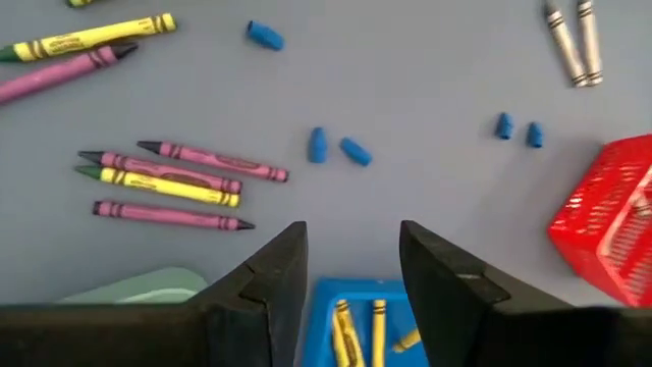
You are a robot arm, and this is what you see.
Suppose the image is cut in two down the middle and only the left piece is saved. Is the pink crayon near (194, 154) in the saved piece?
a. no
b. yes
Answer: b
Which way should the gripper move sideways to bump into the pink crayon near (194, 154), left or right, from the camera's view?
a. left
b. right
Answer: a
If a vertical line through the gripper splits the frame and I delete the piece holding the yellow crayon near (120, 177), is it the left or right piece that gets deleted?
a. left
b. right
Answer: a
